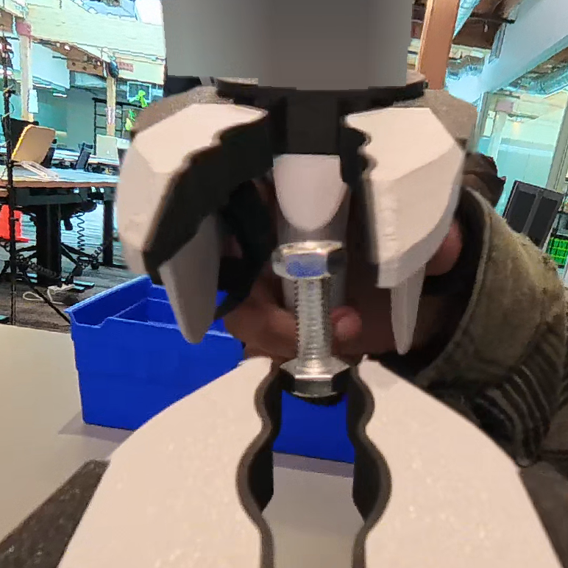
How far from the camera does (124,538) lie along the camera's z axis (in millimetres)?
76

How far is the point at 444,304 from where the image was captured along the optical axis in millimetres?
259

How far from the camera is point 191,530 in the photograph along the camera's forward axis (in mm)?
77

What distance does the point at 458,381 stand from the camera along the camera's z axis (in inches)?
10.54

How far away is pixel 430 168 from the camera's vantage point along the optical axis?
143mm

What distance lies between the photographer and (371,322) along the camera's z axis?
233mm

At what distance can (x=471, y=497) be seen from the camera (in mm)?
82

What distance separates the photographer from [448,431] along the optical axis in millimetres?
98
